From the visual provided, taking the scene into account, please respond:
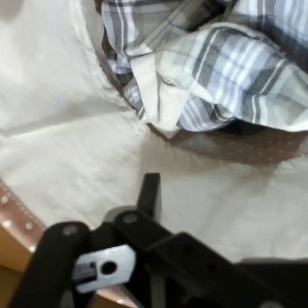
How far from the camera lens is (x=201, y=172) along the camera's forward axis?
395 mm

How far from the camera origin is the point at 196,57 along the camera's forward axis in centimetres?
23.4

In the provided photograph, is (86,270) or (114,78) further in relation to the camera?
(114,78)

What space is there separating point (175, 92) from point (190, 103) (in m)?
0.036

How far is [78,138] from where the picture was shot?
0.997 ft

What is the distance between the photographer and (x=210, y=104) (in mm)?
357

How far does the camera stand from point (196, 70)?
0.234m

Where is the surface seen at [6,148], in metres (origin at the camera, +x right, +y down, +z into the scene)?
(-0.099, -0.004, 0.243)

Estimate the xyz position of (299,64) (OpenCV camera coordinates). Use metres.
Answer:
(0.118, -0.072, 0.263)

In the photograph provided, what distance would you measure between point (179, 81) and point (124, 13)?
90mm

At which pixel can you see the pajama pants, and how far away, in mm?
(234,69), 237 mm

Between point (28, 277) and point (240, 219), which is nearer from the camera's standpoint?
point (28, 277)

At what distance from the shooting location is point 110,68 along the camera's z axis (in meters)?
0.379

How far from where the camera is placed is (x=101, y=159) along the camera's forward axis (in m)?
0.326

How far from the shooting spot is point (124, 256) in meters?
0.115

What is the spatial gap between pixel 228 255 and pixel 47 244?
0.238m

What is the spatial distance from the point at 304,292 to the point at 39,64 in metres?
0.260

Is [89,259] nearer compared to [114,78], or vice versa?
[89,259]
